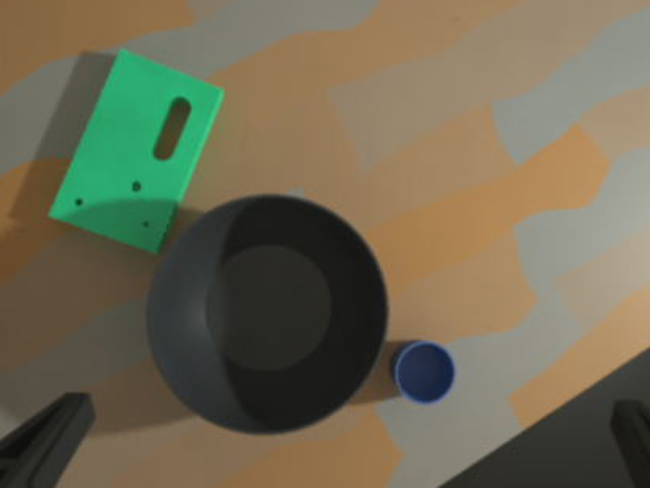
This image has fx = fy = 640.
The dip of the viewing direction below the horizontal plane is 83°.
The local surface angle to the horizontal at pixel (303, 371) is 43°.
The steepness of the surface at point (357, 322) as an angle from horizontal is 56°.
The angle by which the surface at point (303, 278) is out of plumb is 90°.
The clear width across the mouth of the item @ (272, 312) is 0.15 m.
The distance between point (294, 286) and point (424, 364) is 0.12 m.
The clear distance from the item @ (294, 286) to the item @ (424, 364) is 0.03 m.
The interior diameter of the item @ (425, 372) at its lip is 0.04 m.
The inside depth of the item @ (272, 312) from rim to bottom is 0.07 m.
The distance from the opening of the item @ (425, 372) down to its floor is 0.03 m.
